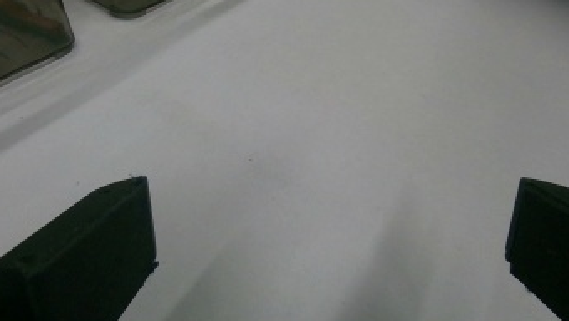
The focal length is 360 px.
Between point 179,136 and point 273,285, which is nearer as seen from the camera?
point 273,285

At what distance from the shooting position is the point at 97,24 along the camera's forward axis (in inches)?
7.46

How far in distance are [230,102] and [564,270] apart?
0.448ft

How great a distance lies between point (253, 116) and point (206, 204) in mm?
50

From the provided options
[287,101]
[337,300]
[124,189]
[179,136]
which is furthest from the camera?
[287,101]

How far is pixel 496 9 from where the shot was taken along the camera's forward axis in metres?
0.279

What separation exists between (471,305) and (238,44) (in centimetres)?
16.3

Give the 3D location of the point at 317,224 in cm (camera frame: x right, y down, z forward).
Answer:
(1.2, 2.4, 13.4)

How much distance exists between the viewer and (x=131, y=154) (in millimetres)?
142

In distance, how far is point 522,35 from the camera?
0.257 m

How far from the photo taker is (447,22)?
0.251m

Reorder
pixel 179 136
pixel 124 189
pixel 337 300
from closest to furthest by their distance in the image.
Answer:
1. pixel 124 189
2. pixel 337 300
3. pixel 179 136

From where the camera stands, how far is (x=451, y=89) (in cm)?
20.1

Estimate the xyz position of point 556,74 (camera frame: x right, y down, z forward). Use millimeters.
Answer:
(178, -56, 230)

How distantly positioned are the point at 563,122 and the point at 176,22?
0.731ft

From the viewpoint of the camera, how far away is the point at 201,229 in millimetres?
126

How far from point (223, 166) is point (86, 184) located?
49 millimetres

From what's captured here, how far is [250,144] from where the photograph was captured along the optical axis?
154 millimetres

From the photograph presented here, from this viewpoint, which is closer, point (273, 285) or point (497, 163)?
point (273, 285)

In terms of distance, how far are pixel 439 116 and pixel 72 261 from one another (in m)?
0.174

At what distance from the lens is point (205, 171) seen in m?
0.142

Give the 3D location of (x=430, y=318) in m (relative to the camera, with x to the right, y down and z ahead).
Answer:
(0.049, 0.053, 0.118)

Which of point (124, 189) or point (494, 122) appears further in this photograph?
point (494, 122)
